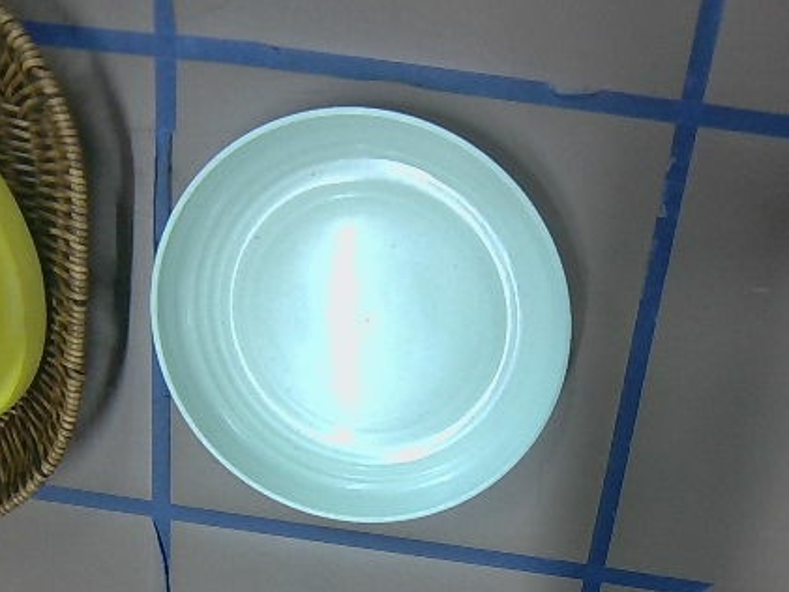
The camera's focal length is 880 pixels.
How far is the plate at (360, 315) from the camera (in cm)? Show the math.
Physical size: about 19.4 cm
Edges: (152, 314), (568, 314)
Apparent size = 568 - 152 = 416 px
Distance from the camera = focal length * physical size / apparent size = 880 * 19.4 / 416 = 41.0 cm
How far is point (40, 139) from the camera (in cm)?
39.8
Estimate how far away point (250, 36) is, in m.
0.389
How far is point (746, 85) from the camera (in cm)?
38.1
